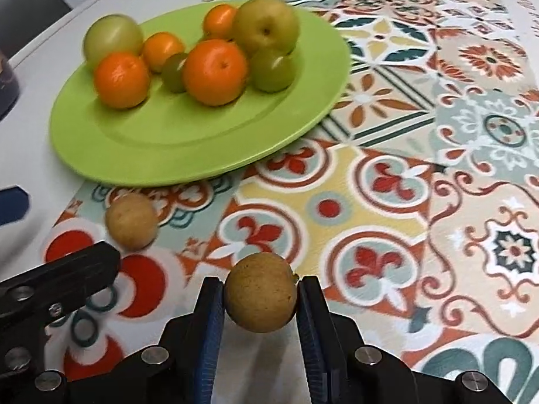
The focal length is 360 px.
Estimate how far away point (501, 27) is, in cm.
28.0
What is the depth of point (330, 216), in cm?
17.3
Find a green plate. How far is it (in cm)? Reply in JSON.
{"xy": [196, 145], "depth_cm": 19.7}
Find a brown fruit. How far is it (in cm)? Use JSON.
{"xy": [259, 292], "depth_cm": 10.7}
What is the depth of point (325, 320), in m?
0.090
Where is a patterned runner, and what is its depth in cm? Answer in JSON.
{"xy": [477, 151], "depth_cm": 18.6}
